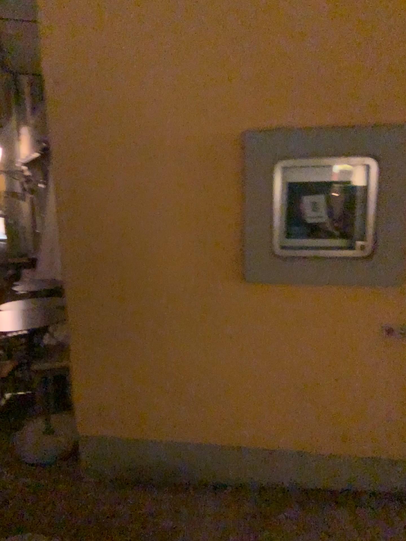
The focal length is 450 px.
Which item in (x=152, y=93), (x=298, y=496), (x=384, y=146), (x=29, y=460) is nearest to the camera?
(x=384, y=146)

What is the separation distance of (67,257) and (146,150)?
2.26ft

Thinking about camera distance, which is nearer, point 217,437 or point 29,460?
point 217,437

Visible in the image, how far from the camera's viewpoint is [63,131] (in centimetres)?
219

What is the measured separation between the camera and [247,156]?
2.02 metres

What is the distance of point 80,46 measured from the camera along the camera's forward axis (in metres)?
2.09

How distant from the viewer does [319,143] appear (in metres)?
1.97

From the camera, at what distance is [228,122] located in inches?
81.3

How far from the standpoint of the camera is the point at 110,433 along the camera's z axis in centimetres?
247

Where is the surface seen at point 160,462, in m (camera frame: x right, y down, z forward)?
(-0.23, 1.09, 2.46)

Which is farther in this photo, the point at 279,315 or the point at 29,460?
the point at 29,460

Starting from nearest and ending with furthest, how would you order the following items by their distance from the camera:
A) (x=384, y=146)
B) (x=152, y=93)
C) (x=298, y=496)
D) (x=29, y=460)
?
1. (x=384, y=146)
2. (x=152, y=93)
3. (x=298, y=496)
4. (x=29, y=460)

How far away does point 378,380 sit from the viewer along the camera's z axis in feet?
7.23

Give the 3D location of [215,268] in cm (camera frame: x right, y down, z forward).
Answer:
(7, 2, 221)

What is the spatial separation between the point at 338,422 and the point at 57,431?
184 centimetres

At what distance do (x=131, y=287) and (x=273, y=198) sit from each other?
84 centimetres

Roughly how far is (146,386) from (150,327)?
33 cm

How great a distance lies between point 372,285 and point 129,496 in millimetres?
1639

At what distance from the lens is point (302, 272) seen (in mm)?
2090

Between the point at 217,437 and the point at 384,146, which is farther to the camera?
the point at 217,437

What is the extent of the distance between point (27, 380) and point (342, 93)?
3.44m

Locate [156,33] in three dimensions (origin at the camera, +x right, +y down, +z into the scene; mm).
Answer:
(-207, -1049, 2033)

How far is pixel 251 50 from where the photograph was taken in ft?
6.54
